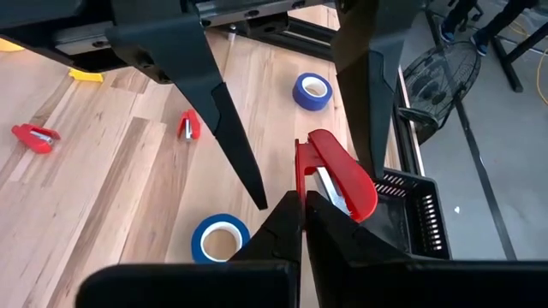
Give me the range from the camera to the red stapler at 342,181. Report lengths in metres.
0.106 metres
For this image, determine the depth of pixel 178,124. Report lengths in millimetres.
376 millimetres
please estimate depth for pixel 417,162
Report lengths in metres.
0.441 metres
